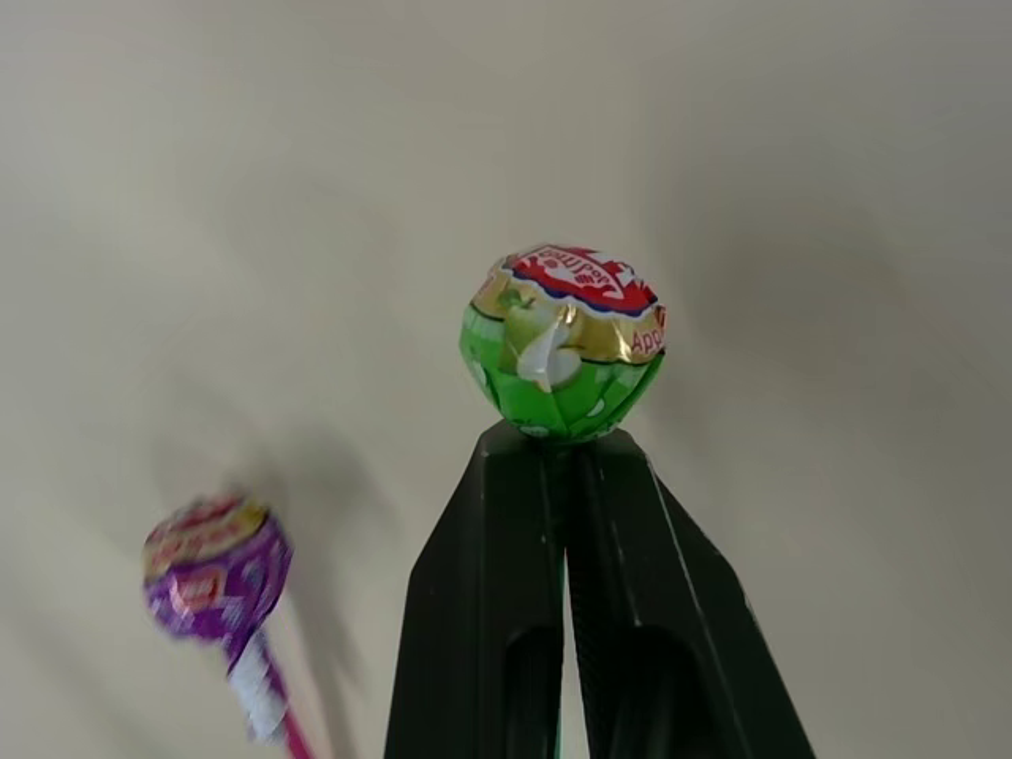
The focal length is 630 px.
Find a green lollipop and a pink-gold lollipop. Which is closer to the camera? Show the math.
Green lollipop: pixel (563, 324), depth: about 7.4 cm
Pink-gold lollipop: pixel (219, 554), depth: about 14.5 cm
Comparison: 7.4 < 14.5
Closer: green lollipop
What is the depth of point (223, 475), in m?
0.17
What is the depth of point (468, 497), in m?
0.07
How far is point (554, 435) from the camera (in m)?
0.08
